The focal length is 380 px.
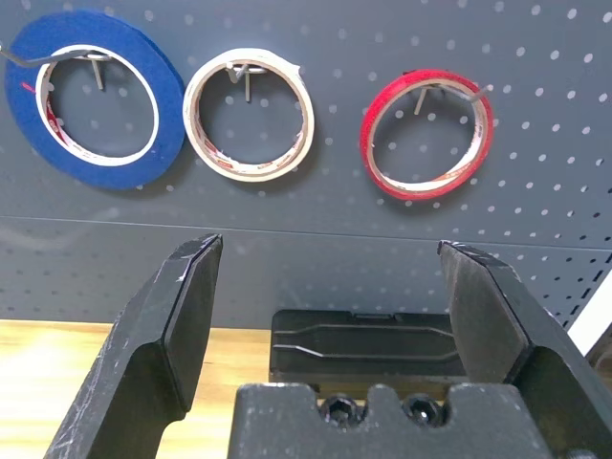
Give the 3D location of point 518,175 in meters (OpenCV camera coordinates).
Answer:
(0.181, -0.044, 0.308)

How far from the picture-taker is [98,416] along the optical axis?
6.2 centimetres

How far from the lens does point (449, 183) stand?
0.922ft

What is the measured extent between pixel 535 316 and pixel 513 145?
254mm

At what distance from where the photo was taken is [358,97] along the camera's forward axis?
0.272m

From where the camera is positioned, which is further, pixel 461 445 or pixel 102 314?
pixel 102 314

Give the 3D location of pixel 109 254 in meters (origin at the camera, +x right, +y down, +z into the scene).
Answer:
(-0.172, 0.023, 0.344)

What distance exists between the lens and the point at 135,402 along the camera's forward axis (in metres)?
0.072

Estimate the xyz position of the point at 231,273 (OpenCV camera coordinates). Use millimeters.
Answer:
(-63, 42, 358)

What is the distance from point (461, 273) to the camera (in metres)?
0.110

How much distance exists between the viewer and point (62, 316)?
0.385 metres

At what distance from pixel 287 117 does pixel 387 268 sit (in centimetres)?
17.1

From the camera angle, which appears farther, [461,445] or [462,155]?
[462,155]

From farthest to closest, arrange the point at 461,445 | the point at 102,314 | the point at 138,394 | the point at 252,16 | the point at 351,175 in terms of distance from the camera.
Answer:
the point at 102,314 > the point at 351,175 > the point at 252,16 > the point at 138,394 > the point at 461,445

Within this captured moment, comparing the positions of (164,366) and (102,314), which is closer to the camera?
(164,366)

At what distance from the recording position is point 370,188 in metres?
0.313

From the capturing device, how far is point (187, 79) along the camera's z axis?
0.264 m

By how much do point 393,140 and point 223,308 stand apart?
229 mm

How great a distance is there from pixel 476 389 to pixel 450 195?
0.279m

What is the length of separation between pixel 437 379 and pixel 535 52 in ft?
0.872

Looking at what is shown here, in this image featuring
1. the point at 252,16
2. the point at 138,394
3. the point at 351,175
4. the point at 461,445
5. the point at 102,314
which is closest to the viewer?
the point at 461,445

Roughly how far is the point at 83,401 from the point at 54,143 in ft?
0.883

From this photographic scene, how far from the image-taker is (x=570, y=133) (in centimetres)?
29.0
